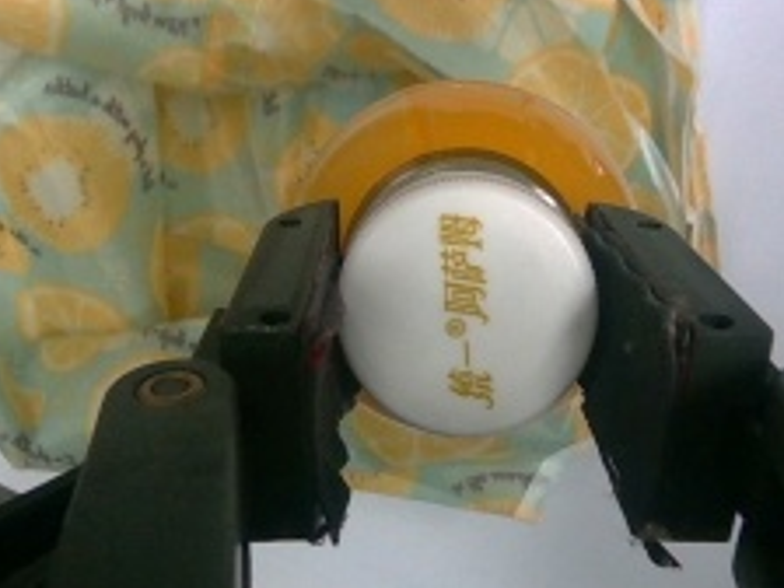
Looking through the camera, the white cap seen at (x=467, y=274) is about 9.1 centimeters away.
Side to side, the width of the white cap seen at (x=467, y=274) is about 3.0 centimeters.
